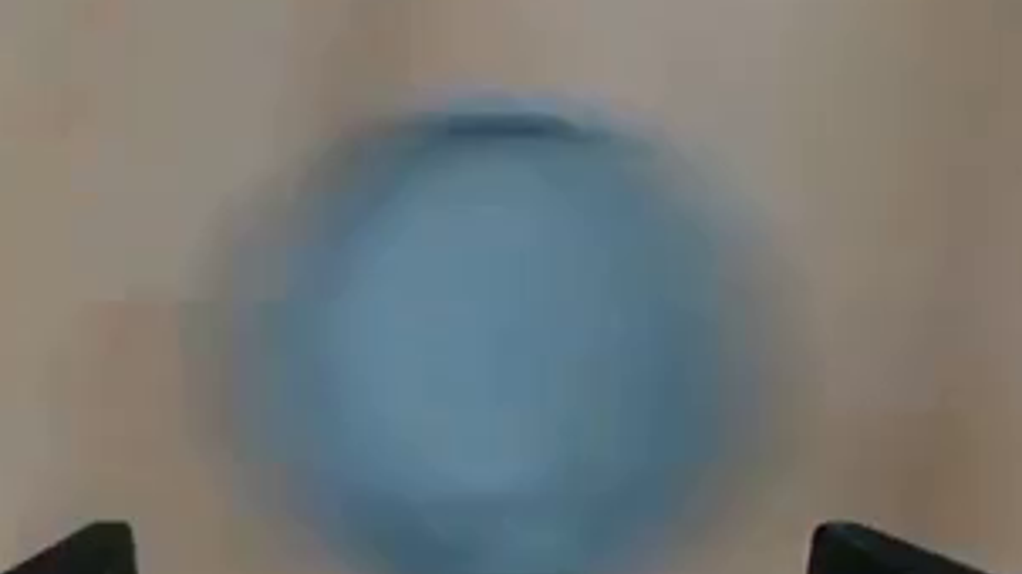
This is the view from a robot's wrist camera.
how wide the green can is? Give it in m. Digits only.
0.097
